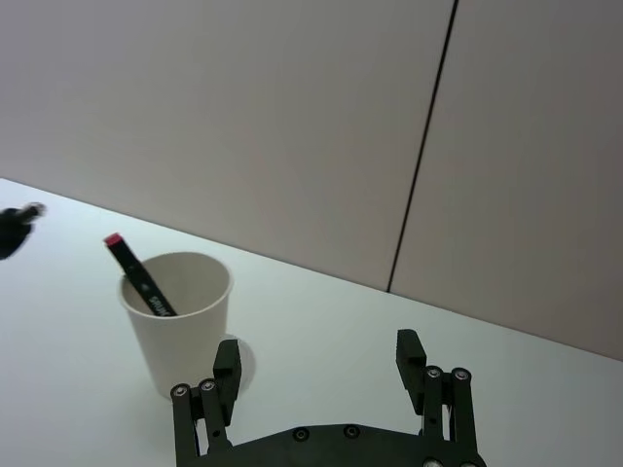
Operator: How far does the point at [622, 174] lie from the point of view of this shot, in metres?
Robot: 0.345 m
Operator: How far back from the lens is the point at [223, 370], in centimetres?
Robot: 16.0 cm
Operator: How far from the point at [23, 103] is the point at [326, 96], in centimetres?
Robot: 48.2 cm
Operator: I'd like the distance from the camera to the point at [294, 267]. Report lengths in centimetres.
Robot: 53.0 cm
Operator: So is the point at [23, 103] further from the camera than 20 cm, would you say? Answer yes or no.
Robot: yes
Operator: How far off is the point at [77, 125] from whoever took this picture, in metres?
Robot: 0.561 m
